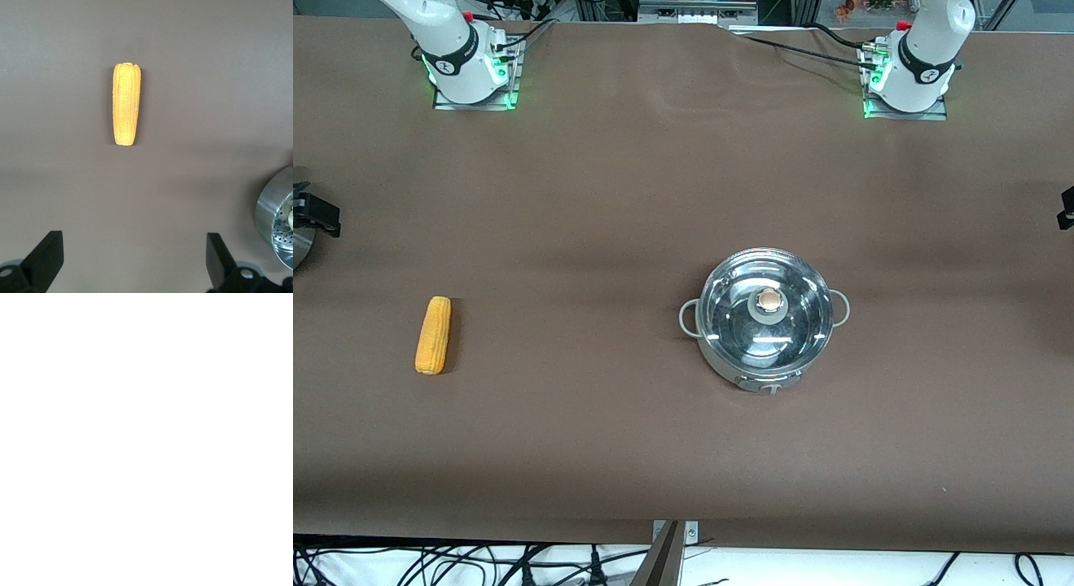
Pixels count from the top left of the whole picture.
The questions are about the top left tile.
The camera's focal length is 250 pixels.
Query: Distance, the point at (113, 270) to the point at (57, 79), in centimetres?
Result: 44.9 centimetres
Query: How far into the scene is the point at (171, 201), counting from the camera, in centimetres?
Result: 54.7 centimetres
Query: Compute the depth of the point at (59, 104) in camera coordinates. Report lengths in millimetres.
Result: 491 millimetres
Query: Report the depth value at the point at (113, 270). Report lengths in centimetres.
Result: 58.3 centimetres
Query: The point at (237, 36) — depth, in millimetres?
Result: 472 millimetres
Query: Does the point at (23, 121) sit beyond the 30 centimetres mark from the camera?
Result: yes
